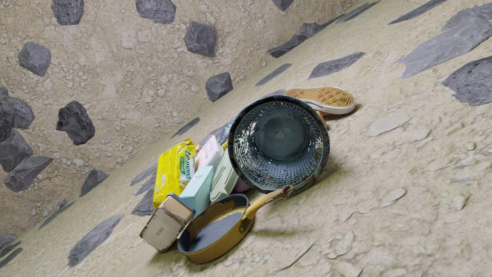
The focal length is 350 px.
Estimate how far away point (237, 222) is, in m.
0.735
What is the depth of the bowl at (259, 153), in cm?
102.8
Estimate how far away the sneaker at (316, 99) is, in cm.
109.8
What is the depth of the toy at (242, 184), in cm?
99.4
